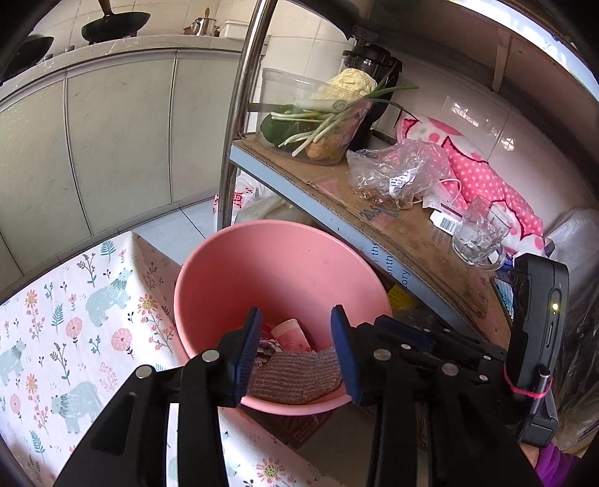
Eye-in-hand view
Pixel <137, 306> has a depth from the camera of 0.17 metres.
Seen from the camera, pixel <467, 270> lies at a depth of 0.29 metres.
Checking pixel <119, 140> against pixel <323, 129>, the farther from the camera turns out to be pixel <119, 140>.
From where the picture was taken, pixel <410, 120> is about 0.46 metres away.
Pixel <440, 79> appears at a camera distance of 0.39 metres.
